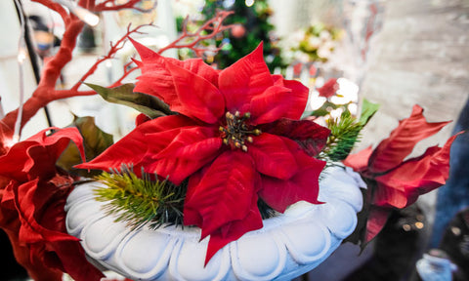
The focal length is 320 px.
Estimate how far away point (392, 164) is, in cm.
42.1
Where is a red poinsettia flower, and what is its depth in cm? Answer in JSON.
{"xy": [224, 141], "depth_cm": 32.4}
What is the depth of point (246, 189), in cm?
30.2
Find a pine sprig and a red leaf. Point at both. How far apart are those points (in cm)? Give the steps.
Pine sprig: pixel (141, 199), depth: about 30.6 cm
Red leaf: pixel (137, 144), depth: about 32.0 cm
Offset in the image plane: about 5.3 cm
Depth offset = 32.0 - 30.6 = 1.4 cm
Distance = sqrt(offset in the image plane^2 + depth offset^2) = sqrt(5.3^2 + 1.4^2) = 5.5 cm
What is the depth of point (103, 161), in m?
0.31
